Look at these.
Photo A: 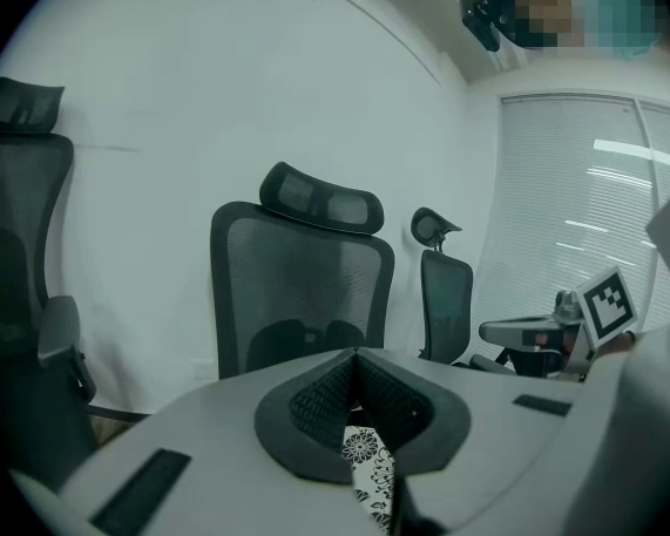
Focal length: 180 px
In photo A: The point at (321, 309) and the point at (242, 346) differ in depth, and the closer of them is the point at (242, 346).
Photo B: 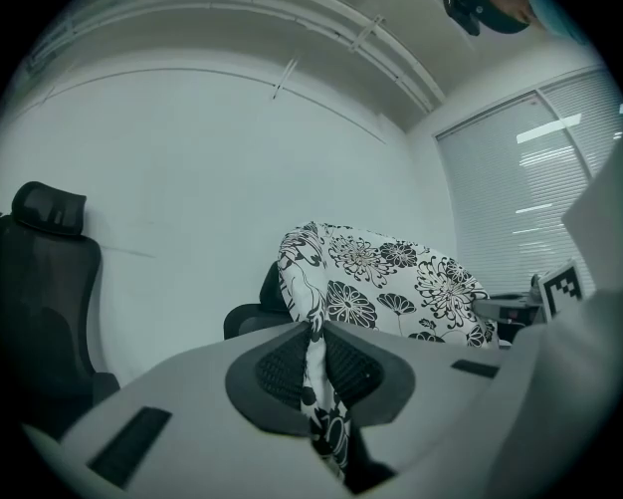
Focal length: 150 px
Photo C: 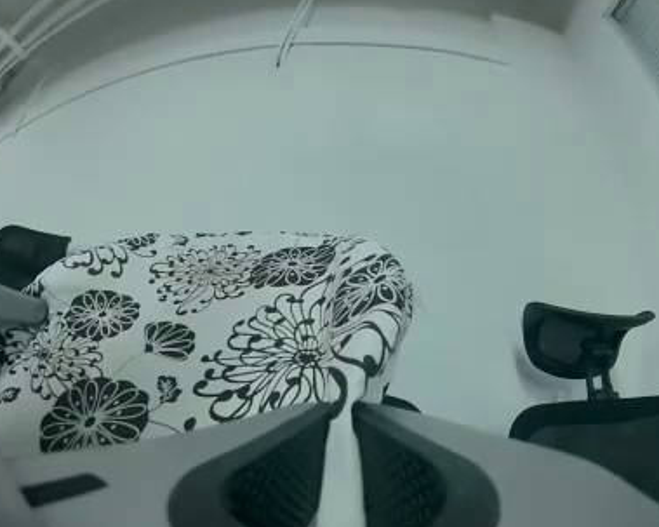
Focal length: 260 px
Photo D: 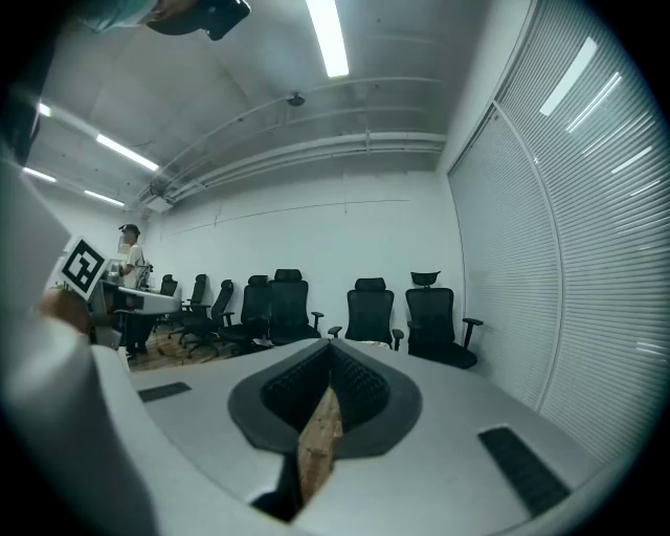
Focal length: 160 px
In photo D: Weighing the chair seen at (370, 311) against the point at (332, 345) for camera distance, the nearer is the point at (332, 345).
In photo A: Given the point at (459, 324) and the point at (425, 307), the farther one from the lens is the point at (459, 324).
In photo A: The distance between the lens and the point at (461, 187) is 999 millimetres.
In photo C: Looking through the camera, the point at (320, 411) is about 94 millimetres away.
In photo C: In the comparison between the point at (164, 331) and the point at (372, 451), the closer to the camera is the point at (372, 451).
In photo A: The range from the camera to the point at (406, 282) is 962 millimetres.
